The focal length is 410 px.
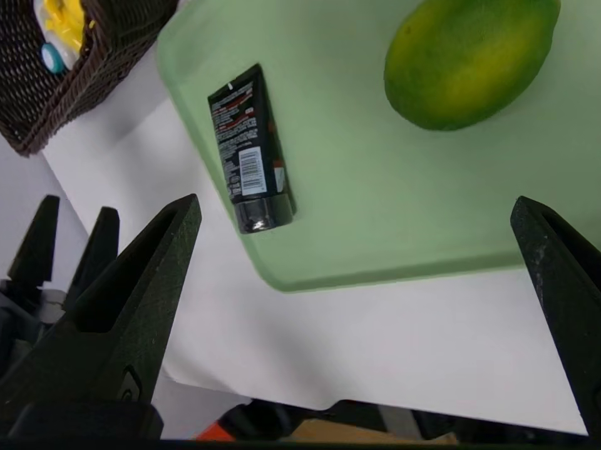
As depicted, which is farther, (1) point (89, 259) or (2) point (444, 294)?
(2) point (444, 294)

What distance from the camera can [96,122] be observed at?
54.0 cm

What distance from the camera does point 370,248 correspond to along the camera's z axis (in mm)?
328

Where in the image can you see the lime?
(467, 59)

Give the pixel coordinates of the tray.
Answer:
(384, 262)

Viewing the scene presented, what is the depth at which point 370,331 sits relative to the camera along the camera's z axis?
0.370 m

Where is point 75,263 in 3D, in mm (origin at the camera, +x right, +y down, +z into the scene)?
(-382, 66, 705)

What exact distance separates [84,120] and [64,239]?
0.246m

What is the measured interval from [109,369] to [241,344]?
489mm

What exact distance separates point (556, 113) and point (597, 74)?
0.081 ft

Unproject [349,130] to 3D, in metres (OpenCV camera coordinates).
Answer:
(0.036, -0.069, 0.295)

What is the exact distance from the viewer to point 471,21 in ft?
0.539

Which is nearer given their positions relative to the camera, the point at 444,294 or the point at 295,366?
the point at 444,294

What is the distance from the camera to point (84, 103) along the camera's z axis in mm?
437

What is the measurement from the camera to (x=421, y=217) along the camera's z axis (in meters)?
0.286

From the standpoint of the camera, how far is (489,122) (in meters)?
0.231

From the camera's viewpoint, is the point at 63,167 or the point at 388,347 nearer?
the point at 388,347

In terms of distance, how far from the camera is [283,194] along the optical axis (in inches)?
13.40

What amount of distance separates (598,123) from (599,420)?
7.01 inches
